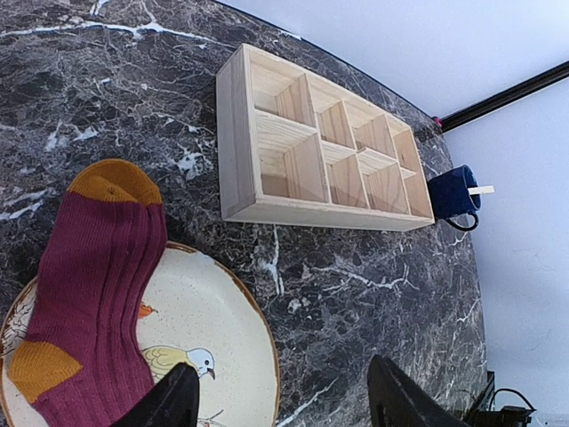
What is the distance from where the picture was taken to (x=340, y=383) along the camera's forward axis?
0.937 feet

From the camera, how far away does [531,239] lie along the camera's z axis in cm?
58.8

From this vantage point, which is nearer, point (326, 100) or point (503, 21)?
point (326, 100)

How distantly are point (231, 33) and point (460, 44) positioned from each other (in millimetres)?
460

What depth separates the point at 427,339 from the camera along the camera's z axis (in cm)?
41.3

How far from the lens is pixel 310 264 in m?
0.305

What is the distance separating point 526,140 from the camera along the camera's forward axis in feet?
1.983

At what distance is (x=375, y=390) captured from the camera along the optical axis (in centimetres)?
8.2

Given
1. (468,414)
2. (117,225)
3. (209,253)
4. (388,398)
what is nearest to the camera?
(388,398)

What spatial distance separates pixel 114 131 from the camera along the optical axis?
0.705 ft

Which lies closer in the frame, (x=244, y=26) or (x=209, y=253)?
(x=209, y=253)

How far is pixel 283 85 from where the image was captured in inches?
12.43

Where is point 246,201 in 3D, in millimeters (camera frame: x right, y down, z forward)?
(-23, -10, 225)

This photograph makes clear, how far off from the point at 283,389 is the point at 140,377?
14.0cm

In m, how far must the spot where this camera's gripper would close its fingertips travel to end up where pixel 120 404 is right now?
0.132

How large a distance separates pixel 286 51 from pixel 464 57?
419 mm

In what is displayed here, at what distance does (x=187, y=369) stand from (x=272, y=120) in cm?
21.6

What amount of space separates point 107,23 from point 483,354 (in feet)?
3.024

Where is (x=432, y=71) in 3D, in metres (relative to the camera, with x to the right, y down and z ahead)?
(0.339, -0.312, 0.558)

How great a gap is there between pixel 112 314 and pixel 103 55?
221 millimetres

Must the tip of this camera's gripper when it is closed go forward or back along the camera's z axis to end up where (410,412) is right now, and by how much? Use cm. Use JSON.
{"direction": "back", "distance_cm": 3.4}

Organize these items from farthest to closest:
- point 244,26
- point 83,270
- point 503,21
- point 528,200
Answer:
point 528,200
point 503,21
point 244,26
point 83,270

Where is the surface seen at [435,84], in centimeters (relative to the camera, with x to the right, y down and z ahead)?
(37.1, -30.4, 60.8)

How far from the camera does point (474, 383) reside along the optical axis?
1.685ft

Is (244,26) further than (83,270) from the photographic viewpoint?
Yes

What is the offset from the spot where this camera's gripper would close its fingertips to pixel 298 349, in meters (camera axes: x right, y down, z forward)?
(0.018, 0.074, 0.177)

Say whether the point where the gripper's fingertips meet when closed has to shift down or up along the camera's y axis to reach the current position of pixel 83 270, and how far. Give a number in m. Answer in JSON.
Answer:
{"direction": "up", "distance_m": 0.019}
